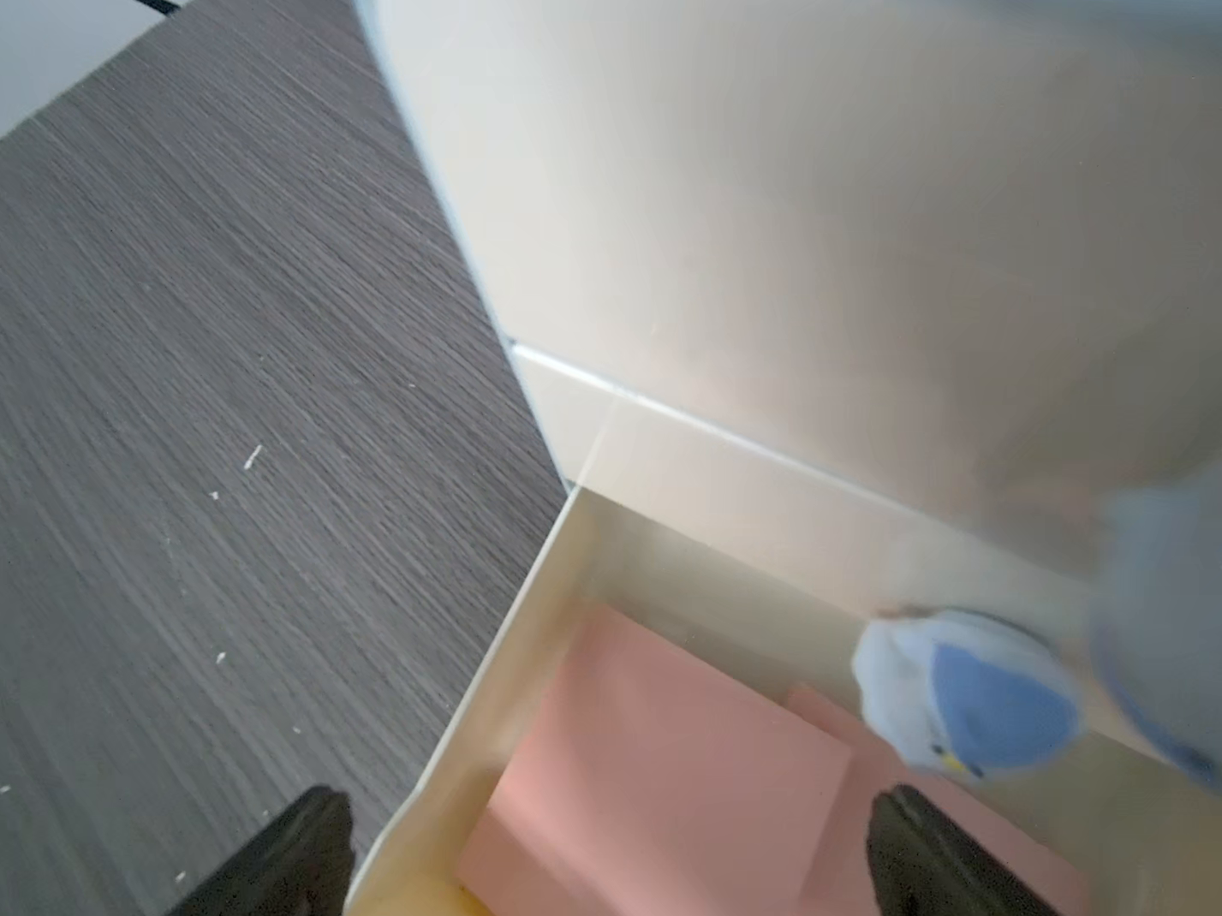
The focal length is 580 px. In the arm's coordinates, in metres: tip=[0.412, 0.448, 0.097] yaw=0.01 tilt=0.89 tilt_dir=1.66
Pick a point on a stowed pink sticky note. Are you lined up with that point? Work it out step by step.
Stowed pink sticky note: at (647, 835)
Going straight down, the gripper lands at: (646, 796)
Error right in the picture ≈ 0.000 m
Error up in the picture ≈ -0.008 m
Picture right, in the arm's axes = (cos(yaw), sin(yaw)) = (cos(0.01), sin(0.01)) = (1.000, 0.010)
Picture up, in the arm's axes = (-sin(yaw), cos(yaw)) = (-0.010, 1.000)
Move = error right × picture right + error up × picture up = 0.000 × (1.000, 0.010) + (-0.008) × (-0.010, 1.000) = (0.000, -0.008) m
Goal = tip + move = (0.412, 0.448) + (0.000, -0.008) = (0.412, 0.440) m
Distance to move = √(0.000² + (-0.008)²) = 0.008 m
Lined up (within 0.02 m)? 0.008 < 0.02, so yes
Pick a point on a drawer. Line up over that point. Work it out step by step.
Drawer: at (1178, 841)
Going straight down, the gripper lands at: (646, 796)
Error right in the picture ≈ 0.133 m
Error up in the picture ≈ -0.008 m
Picture right, in the arm's axes = (cos(yaw), sin(yaw)) = (cos(0.01), sin(0.01)) = (1.000, 0.010)
Picture up, in the arm's axes = (-sin(yaw), cos(yaw)) = (-0.010, 1.000)
Move = error right × picture right + error up × picture up = 0.133 × (1.000, 0.010) + (-0.008) × (-0.010, 1.000) = (0.133, -0.007) m
Goal = tip + move = (0.412, 0.448) + (0.133, -0.007) = (0.545, 0.441) m
Distance to move = √(0.133² + (-0.007)²) = 0.133 m
Lined up before the move (within 0.02 m)? 0.133 ≥ 0.02, so no
